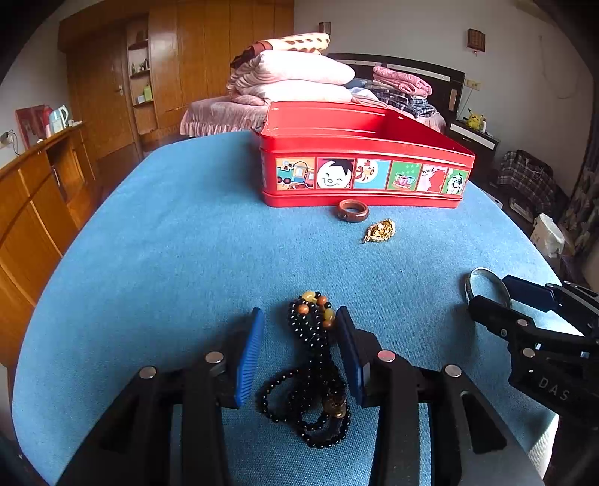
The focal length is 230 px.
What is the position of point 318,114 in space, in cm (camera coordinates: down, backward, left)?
(-24.6, -35.0, -3.3)

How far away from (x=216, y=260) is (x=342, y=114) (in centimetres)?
34.9

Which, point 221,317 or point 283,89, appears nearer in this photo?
point 221,317

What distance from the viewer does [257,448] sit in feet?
0.244

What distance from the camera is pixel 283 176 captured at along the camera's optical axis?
185 millimetres

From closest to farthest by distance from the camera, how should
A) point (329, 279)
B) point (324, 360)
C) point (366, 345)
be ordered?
1. point (366, 345)
2. point (324, 360)
3. point (329, 279)

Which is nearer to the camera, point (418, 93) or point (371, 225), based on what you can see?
point (371, 225)

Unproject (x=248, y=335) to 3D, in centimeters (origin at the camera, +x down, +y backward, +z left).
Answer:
(3.4, -8.9, 2.1)

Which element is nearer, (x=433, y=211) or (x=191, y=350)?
(x=191, y=350)

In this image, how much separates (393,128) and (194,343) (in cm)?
42.8

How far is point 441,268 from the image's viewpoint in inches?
6.01

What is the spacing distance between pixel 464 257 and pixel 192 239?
9.07 inches

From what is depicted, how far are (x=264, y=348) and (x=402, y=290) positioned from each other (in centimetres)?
9.3

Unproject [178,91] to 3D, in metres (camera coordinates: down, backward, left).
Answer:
(-2.188, -2.188, 1.625)

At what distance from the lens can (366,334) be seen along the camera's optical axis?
8.8cm

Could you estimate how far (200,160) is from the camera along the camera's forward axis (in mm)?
301

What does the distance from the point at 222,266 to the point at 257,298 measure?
0.037 metres

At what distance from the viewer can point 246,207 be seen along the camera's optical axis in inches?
8.06

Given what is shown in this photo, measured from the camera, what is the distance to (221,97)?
4.893 ft

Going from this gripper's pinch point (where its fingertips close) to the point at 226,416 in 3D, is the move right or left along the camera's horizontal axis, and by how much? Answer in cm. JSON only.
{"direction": "left", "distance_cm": 3.4}

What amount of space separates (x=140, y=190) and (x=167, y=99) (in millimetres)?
3170

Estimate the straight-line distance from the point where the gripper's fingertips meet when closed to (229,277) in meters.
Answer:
0.052

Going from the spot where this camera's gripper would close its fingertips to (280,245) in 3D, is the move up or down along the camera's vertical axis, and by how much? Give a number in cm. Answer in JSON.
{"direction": "up", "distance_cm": 4.1}

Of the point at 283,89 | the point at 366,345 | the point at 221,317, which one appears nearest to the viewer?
the point at 366,345

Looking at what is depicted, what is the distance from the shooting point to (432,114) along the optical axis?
1.369 meters

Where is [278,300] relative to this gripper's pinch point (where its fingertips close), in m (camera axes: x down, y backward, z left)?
(-0.008, -0.004, 0.012)

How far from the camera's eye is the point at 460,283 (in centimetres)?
14.2
